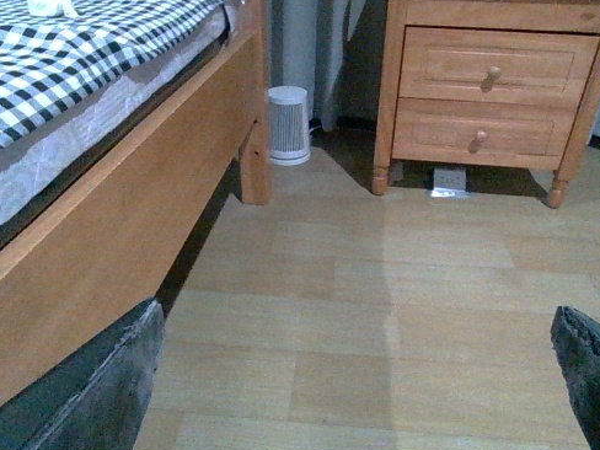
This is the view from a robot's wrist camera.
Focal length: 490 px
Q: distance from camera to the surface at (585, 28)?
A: 0.952 m
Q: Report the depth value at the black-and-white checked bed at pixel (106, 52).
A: 0.439 m
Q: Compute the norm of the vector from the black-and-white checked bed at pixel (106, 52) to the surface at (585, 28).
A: 0.936 m
